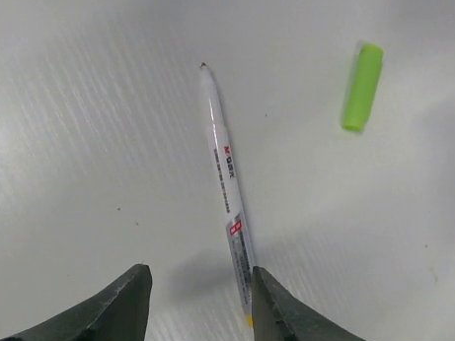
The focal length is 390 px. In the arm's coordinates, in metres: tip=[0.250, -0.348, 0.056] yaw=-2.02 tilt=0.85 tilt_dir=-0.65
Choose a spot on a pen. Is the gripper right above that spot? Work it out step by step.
Pen: pixel (238, 232)
Spot straight below the gripper: (200, 264)
Offset right in the image ≈ 0.017 m
Offset up in the image ≈ 0.016 m
Image right, in the arm's axes = (cos(yaw), sin(yaw)) = (cos(-2.02), sin(-2.02)) = (-0.434, -0.901)
Image up, in the arm's axes = (-sin(yaw), cos(yaw)) = (0.901, -0.434)
Move = offset right × image right + offset up × image up = 0.017 × (-0.434, -0.901) + 0.016 × (0.901, -0.434) = (0.007, -0.022) m
Target = tip + move = (0.250, -0.348) + (0.007, -0.022) = (0.257, -0.370) m
Length of the move = √(0.007² + (-0.022)²) = 0.023 m
Lined up (within 0.02 m)? 0.023 ≥ 0.02, so no
